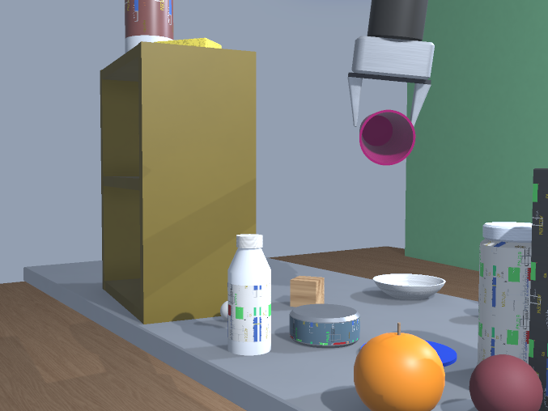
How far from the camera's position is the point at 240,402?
620 millimetres

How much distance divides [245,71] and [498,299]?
1.515 ft

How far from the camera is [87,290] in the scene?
3.453 ft

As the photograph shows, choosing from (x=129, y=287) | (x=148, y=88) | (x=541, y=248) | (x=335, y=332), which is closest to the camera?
(x=541, y=248)

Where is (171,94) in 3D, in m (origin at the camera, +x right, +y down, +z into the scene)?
(-0.137, -0.148, 0.828)

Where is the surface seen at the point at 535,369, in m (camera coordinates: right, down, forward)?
(0.218, 0.137, 0.527)

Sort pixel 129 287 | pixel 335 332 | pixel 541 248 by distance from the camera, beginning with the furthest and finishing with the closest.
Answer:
pixel 129 287 → pixel 335 332 → pixel 541 248

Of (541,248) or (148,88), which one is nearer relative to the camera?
(541,248)

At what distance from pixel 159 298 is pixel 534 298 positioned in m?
0.48

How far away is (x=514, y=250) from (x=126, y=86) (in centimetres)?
70.4

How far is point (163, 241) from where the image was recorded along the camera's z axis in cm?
83.4

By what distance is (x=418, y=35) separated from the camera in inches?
32.49

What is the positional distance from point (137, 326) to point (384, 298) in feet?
1.30

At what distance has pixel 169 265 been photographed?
0.84 m

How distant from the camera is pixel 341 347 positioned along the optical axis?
728 mm

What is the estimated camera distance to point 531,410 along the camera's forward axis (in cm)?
48.9

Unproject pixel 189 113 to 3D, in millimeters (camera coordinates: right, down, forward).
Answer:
(-115, -124, 840)

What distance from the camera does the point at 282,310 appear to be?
91.7cm

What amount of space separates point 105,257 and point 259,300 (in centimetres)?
45.1

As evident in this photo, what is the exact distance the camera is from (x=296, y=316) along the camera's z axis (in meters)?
0.74

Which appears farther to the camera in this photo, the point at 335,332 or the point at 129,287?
the point at 129,287

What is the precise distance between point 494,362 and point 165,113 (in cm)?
51.6
